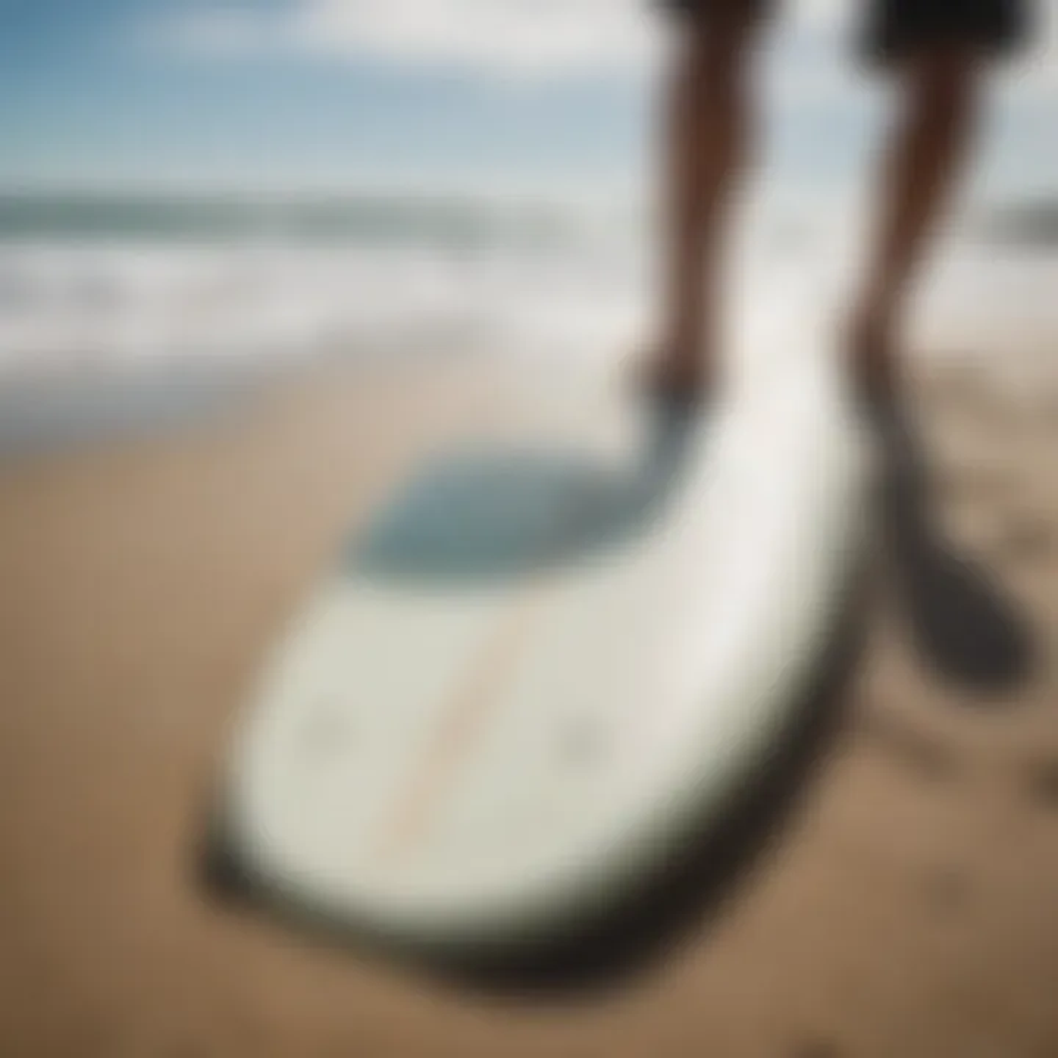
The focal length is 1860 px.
- Depth estimate for the skimboard seen at (545, 670), please.
- 1.62 m
